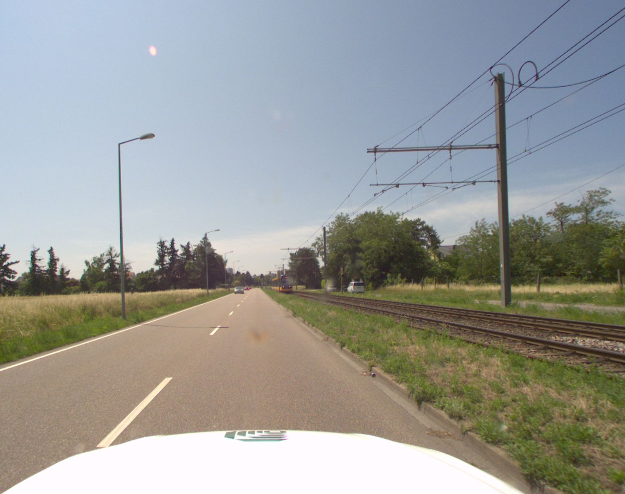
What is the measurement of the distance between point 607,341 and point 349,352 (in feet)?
17.5

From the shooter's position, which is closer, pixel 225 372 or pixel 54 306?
pixel 225 372

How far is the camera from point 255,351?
8718 millimetres

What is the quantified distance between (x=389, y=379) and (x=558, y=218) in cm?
7206

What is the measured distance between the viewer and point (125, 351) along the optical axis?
8.26m

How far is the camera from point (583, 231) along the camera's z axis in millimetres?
61381

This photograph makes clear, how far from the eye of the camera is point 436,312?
742 inches

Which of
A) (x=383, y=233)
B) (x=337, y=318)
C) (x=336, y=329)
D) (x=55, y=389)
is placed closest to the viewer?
(x=55, y=389)

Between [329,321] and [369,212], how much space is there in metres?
50.7

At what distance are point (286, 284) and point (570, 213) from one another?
4593 centimetres

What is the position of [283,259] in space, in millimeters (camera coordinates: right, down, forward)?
(-5123, 2150, 62864)

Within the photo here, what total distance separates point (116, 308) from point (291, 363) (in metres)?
14.3

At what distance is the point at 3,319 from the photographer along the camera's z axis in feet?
32.1

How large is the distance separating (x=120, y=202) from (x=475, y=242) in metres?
54.5

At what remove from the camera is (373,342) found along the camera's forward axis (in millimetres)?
8024

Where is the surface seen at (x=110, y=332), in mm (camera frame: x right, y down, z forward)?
(-7205, 2962, 12294)

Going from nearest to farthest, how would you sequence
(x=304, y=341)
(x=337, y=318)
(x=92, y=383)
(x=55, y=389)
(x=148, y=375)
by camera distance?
(x=55, y=389) → (x=92, y=383) → (x=148, y=375) → (x=304, y=341) → (x=337, y=318)

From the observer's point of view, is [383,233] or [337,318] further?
[383,233]

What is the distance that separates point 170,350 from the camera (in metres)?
8.69

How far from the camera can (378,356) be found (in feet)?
23.0

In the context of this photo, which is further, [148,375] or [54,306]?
[54,306]

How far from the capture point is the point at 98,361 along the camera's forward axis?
23.5ft

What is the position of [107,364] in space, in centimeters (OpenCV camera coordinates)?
(-421, 236, 704)
